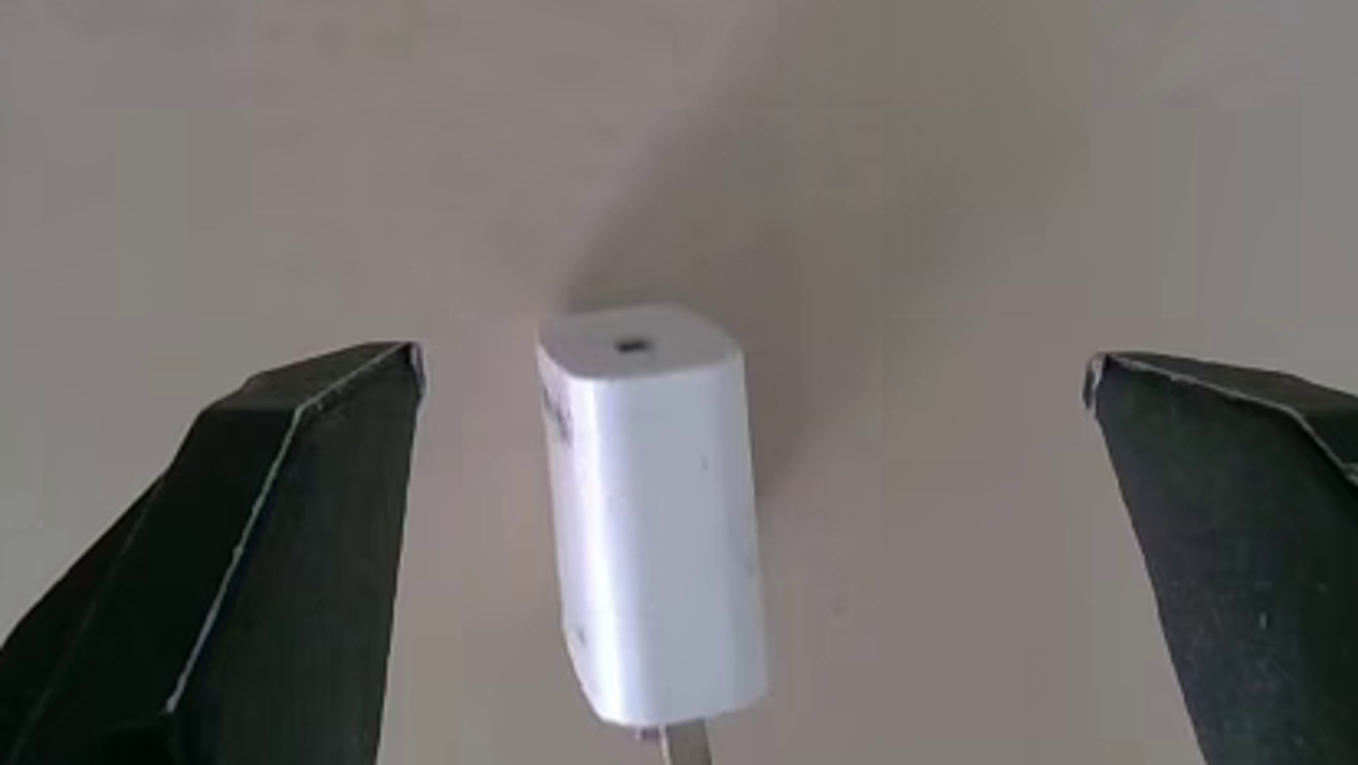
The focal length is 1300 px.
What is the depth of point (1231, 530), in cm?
8.3
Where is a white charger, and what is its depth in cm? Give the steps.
Location: (641, 382)
Edge pixels: (559, 551), (755, 532)
Apparent span = √((755 − 559)² + (551 − 532)²) = 197 px
True span ≈ 2.5 cm
Distance from the camera = focal length × true span ÷ apparent span = 1300 × 2.5 ÷ 197 = 16.5 cm
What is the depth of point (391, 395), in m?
0.10
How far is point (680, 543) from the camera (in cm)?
15.9
